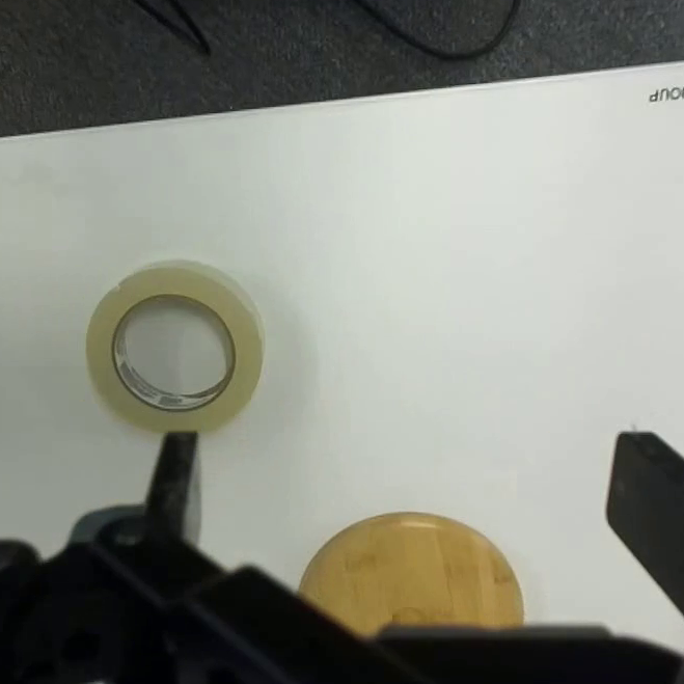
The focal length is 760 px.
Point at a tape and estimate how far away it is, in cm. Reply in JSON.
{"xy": [152, 408], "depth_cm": 52.0}
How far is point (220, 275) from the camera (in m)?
0.492
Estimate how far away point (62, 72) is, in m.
1.188
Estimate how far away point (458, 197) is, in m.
0.468
